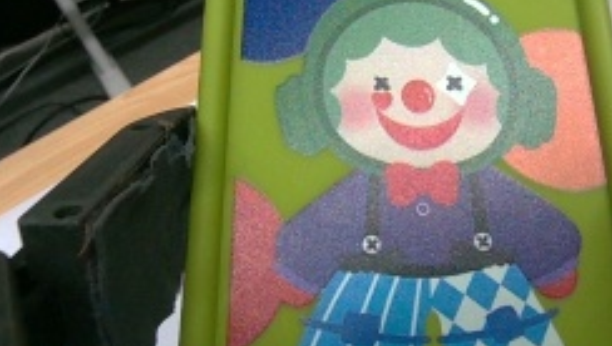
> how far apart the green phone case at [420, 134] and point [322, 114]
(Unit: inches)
0.6in or so.
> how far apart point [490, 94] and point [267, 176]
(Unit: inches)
1.5in or so.
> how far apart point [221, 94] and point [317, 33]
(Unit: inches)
0.7in or so.
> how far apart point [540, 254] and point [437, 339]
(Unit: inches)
0.8in or so.
